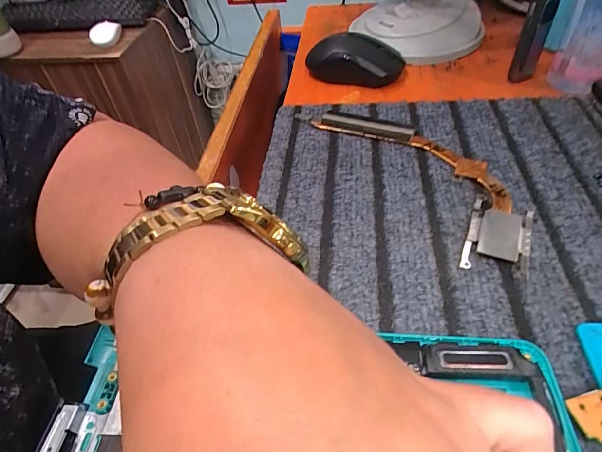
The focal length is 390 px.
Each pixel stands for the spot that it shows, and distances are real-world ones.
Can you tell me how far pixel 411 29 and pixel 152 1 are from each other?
1011 millimetres

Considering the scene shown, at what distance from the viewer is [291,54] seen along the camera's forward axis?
610 mm

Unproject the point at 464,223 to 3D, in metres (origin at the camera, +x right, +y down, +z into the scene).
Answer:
(0.108, -0.001, 0.254)

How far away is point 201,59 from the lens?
1376 millimetres

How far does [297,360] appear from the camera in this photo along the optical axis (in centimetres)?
9.4

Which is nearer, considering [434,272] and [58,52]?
[434,272]

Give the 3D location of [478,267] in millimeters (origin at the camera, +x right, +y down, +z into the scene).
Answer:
(105, 24, 229)

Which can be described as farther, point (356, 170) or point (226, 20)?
point (226, 20)

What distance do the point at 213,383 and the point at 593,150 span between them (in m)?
0.330

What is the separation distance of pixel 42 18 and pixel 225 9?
631 millimetres

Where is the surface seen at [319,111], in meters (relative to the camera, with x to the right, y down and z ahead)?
(0.018, -0.107, 0.363)

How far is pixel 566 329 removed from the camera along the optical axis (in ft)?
0.654

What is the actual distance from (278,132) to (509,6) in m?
0.412

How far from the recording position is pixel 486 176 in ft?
0.925

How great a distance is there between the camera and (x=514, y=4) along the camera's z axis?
0.528 metres

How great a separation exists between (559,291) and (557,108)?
202mm

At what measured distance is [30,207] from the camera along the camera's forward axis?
229 millimetres

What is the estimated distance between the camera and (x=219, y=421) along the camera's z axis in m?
0.085

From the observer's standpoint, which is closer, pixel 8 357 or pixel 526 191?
pixel 8 357

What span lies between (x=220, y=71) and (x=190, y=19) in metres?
0.189

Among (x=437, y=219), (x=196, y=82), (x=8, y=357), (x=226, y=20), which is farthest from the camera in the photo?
(x=226, y=20)

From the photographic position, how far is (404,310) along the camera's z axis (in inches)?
8.45

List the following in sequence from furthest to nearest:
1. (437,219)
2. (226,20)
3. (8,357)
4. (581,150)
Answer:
1. (226,20)
2. (581,150)
3. (437,219)
4. (8,357)
